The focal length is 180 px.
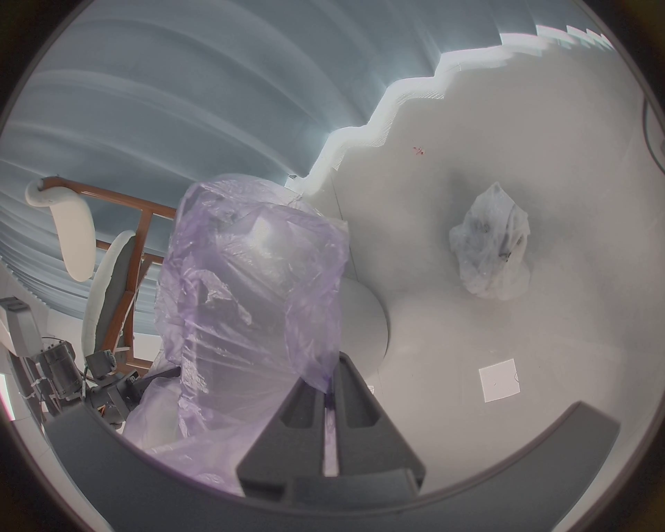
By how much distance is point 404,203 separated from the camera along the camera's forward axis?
295 mm

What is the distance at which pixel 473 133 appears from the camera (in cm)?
21.3

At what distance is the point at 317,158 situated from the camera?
47.0 centimetres

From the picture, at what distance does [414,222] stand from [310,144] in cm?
36.7

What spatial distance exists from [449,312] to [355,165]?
0.38m

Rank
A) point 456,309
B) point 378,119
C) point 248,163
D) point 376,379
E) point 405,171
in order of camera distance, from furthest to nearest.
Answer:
1. point 248,163
2. point 378,119
3. point 405,171
4. point 376,379
5. point 456,309

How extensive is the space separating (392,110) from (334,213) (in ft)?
1.03

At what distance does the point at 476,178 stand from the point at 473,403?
0.30 metres

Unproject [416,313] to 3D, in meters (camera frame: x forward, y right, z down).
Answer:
(0.240, 0.121, 0.070)

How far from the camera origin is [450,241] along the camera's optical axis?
0.709 feet

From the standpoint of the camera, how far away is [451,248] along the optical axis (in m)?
0.21

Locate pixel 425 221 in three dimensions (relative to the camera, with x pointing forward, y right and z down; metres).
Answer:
(0.262, 0.148, -0.068)

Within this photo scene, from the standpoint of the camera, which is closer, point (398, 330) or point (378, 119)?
point (398, 330)

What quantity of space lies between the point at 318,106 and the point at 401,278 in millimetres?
452

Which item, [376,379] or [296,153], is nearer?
[376,379]

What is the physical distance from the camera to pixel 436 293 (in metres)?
0.23

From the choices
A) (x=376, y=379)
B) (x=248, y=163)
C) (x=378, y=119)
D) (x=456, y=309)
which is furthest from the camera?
(x=248, y=163)

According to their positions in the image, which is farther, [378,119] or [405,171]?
[378,119]

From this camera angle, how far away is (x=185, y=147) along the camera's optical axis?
34.2 centimetres

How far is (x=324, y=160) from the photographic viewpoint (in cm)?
49.9

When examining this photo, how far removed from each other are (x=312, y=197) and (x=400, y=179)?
0.27 metres

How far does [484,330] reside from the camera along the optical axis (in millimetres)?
171

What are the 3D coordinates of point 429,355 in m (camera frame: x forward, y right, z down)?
(0.209, 0.132, 0.123)
